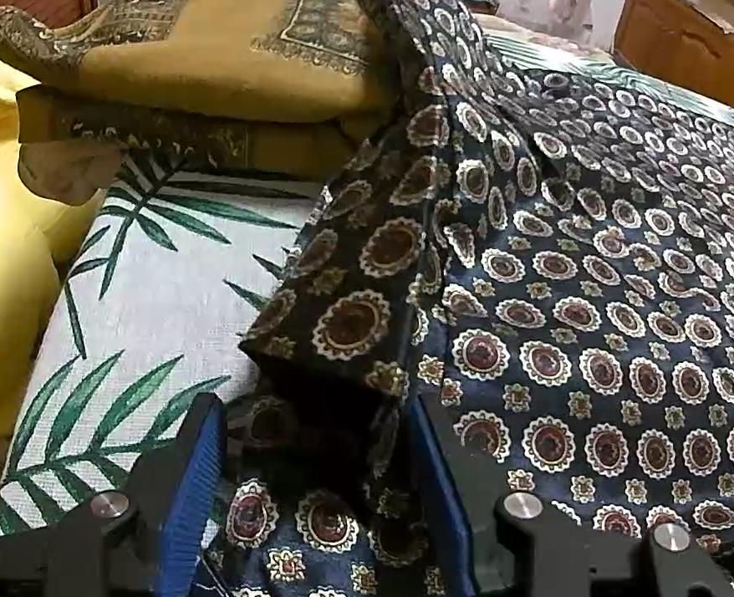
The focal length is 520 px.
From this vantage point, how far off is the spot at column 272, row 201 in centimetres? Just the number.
18.8
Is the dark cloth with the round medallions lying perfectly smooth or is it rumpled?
Rumpled
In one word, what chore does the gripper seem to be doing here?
Folding
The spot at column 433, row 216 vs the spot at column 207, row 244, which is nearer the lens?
spot at column 433, row 216
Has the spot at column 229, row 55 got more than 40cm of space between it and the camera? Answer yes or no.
no
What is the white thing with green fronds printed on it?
It is a piece of fabric with a leaf print, spread out like a bed cover.
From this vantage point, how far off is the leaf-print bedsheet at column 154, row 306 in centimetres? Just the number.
14.7
